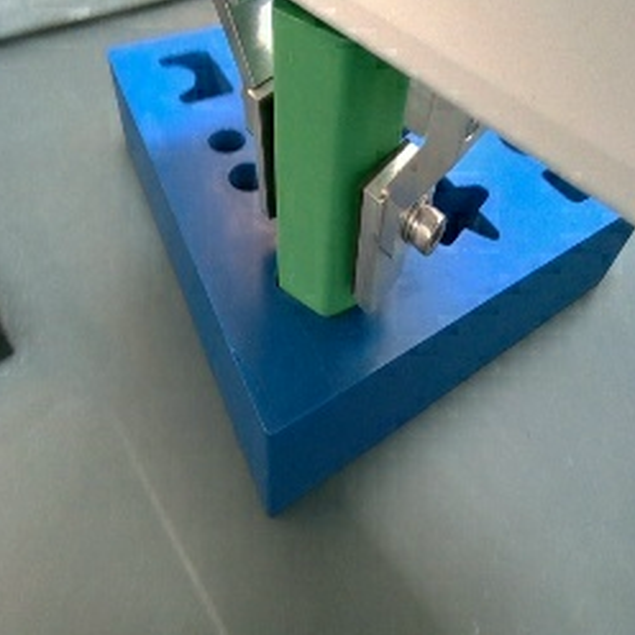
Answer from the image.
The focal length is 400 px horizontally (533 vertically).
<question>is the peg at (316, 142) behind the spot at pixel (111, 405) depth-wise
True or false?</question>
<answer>false</answer>
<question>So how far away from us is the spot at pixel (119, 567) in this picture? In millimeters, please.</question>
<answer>144 mm</answer>
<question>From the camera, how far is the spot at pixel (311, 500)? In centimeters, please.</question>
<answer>16.2 cm</answer>
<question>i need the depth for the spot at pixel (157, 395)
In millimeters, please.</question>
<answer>180 mm</answer>
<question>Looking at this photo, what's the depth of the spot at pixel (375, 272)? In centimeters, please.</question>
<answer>12.9 cm</answer>
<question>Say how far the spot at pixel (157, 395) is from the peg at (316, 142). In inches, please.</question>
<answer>4.7 in</answer>
